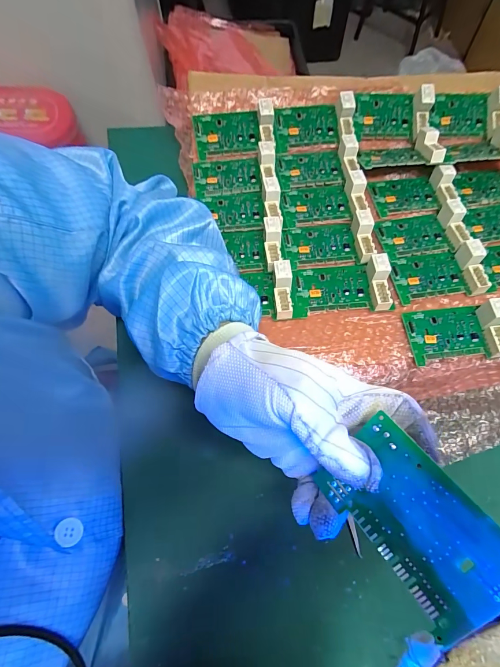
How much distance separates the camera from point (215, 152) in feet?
1.49

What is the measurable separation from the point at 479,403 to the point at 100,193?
38.3 cm

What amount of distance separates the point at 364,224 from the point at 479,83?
28.2cm

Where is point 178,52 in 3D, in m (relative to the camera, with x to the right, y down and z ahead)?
(-0.215, -0.883, 1.297)

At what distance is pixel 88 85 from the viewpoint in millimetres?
981

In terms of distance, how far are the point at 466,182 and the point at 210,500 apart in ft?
1.55

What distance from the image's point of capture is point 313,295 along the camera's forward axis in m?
0.35

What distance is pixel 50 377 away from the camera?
0.853ft

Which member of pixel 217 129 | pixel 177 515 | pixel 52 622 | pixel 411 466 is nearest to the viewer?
pixel 411 466

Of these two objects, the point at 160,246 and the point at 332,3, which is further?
the point at 332,3

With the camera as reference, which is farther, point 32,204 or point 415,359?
point 415,359

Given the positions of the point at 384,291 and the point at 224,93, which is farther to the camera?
the point at 224,93

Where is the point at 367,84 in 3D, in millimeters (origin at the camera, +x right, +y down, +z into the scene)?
(151, -298, 463)

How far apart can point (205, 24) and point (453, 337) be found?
155.7 centimetres

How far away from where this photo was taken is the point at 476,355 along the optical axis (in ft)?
1.03

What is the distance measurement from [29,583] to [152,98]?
1033 millimetres

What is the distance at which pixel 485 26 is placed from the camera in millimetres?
1692

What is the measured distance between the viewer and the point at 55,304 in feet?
0.89

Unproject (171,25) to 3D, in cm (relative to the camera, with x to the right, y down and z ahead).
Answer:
(-23.9, -97.6, 132.4)

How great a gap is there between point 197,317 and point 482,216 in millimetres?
370

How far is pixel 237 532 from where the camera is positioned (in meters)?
0.27

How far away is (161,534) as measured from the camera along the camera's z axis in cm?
26.7

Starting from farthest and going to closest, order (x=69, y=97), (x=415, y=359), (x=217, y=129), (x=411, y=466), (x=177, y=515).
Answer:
(x=69, y=97)
(x=217, y=129)
(x=415, y=359)
(x=177, y=515)
(x=411, y=466)
